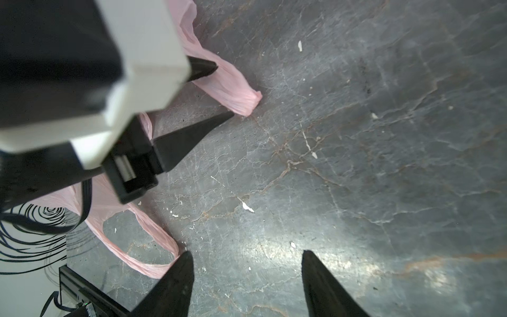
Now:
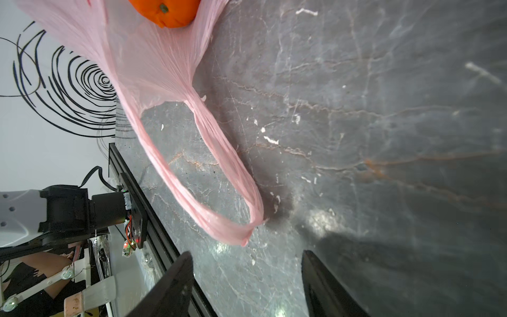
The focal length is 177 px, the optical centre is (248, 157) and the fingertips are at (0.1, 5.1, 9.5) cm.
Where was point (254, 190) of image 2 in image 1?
[174, 244]
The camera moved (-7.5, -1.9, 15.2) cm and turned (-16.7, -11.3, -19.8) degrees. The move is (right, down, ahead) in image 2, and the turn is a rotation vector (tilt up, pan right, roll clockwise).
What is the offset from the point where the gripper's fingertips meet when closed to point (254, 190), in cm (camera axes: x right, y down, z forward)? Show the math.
Same point in image 1: (174, 244)
Lens distortion: small, but non-square pixels can throw off triangulation
Depth by eye ≈ 13.4 cm
Right of the camera ≈ 0.4 cm
Down from the camera ≈ 2.3 cm
Offset = (right, down, depth) - fingertips = (0.4, 2.3, 13.4) - (0.1, 5.1, 9.5) = (0.3, -2.8, 3.9) cm
Between the fingers? no
